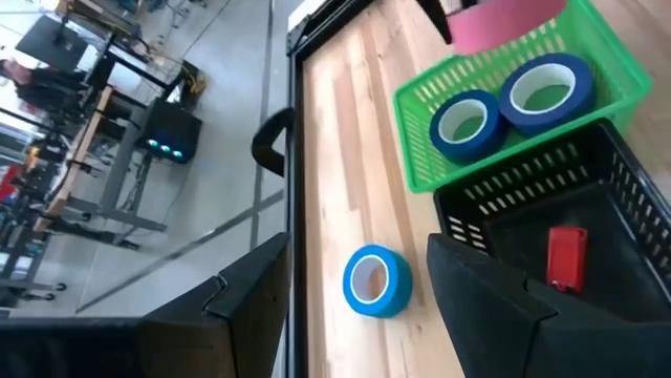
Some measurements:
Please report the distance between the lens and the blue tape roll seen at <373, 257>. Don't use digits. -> Twelve inches
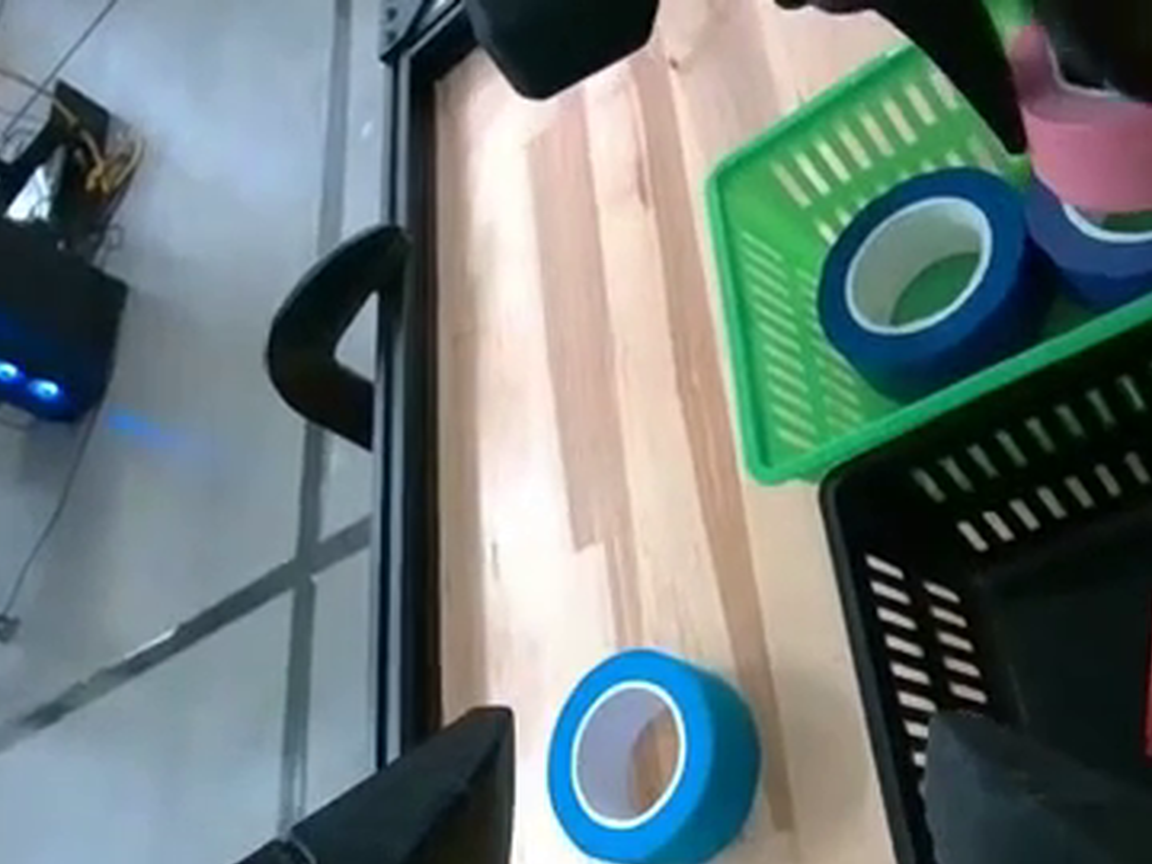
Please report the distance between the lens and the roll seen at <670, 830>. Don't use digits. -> Eleven inches
